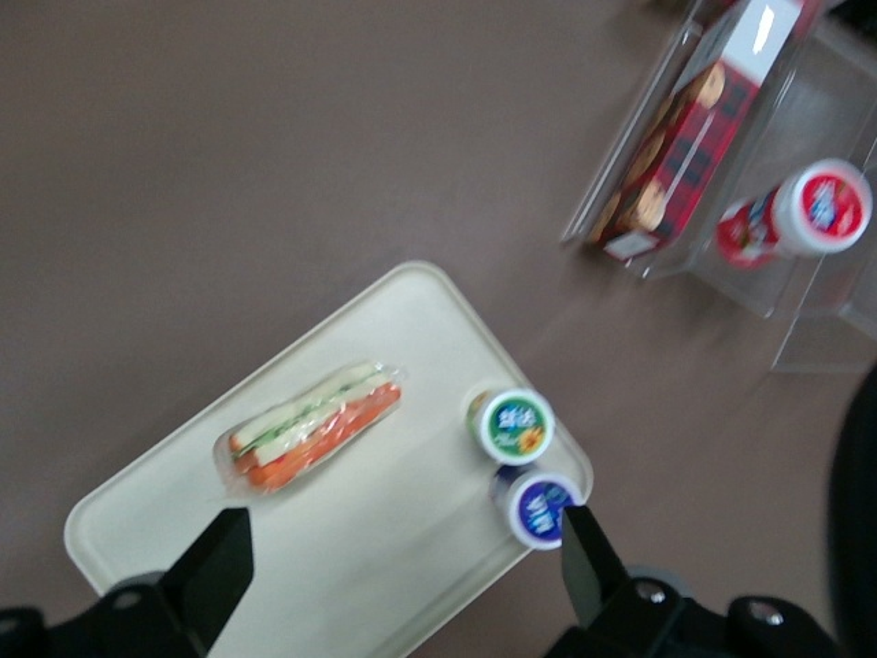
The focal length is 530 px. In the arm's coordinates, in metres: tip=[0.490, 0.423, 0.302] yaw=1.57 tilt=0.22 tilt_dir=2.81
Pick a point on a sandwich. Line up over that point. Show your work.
Sandwich: pixel (311, 427)
Going straight down, the gripper lands at: (410, 419)
Error right in the image ≈ -0.074 m
Error up in the image ≈ 0.002 m
Image right, in the arm's axes = (cos(yaw), sin(yaw)) = (cos(1.57), sin(1.57)) = (0.001, 1.000)
Image up, in the arm's axes = (-sin(yaw), cos(yaw)) = (-1.000, 0.001)
Move = error right × image right + error up × image up = -0.074 × (0.001, 1.000) + 0.002 × (-1.000, 0.001) = (-0.002, -0.074) m
Target = tip + move = (0.490, 0.423) + (-0.002, -0.074) = (0.488, 0.349) m
Length of the move = √((-0.002)² + (-0.074)²) = 0.074 m
Lined up before the move (within 0.02 m)? 0.074 ≥ 0.02, so no
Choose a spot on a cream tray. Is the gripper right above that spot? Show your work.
Cream tray: pixel (399, 550)
Going straight down, the gripper lands at: (410, 419)
Error right in the image ≈ -0.012 m
Error up in the image ≈ -0.112 m
Image right, in the arm's axes = (cos(yaw), sin(yaw)) = (cos(1.57), sin(1.57)) = (0.001, 1.000)
Image up, in the arm's axes = (-sin(yaw), cos(yaw)) = (-1.000, 0.001)
Move = error right × image right + error up × image up = -0.012 × (0.001, 1.000) + (-0.112) × (-1.000, 0.001) = (0.112, -0.012) m
Target = tip + move = (0.490, 0.423) + (0.112, -0.012) = (0.602, 0.411) m
Length of the move = √(0.112² + (-0.012)²) = 0.113 m
Lined up (within 0.02 m)? 0.113 ≥ 0.02, so no
